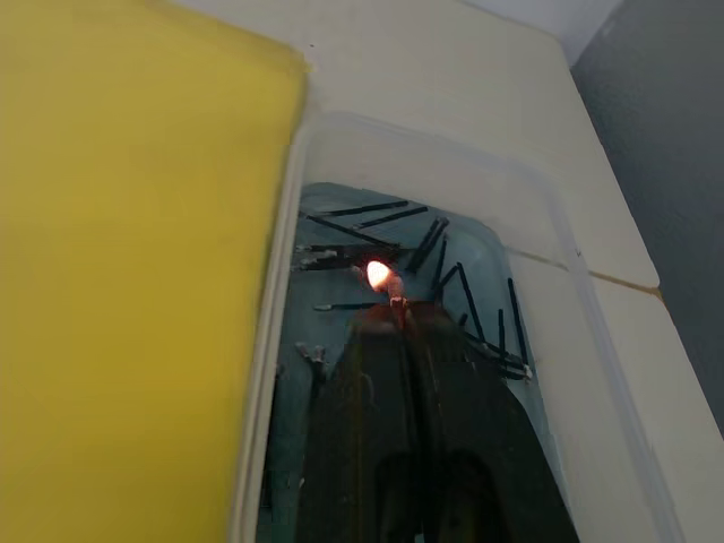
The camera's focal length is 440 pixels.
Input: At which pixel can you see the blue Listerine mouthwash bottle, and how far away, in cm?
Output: No blue Listerine mouthwash bottle in view, so I can't say.
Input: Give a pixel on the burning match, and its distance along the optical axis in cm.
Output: [391, 296], 10.3 cm
